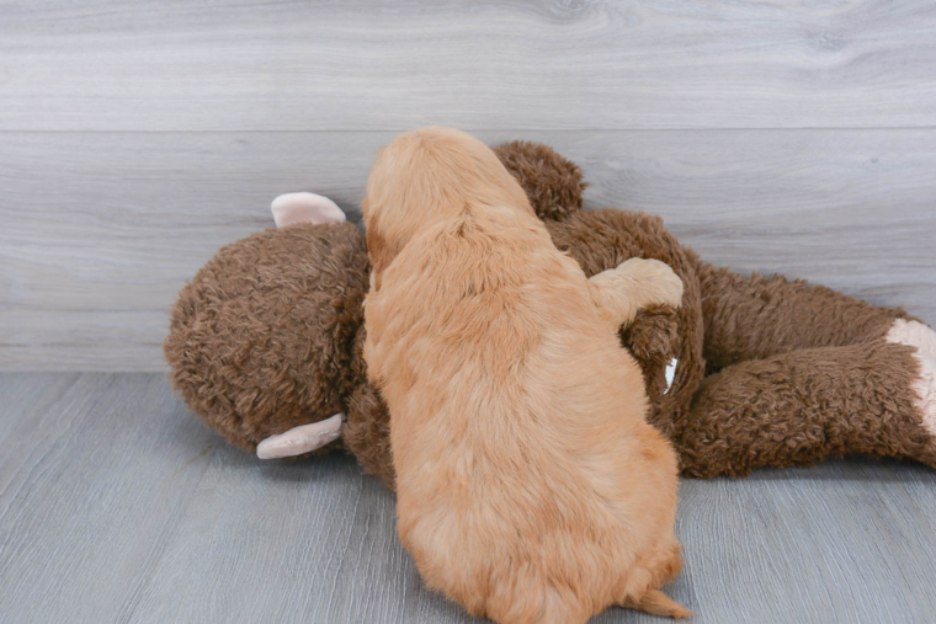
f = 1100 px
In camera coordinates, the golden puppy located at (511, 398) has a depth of 53.9 centimeters.
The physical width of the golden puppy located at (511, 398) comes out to 15.8 centimeters.
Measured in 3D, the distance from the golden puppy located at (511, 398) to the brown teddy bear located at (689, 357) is 15.9 centimeters.
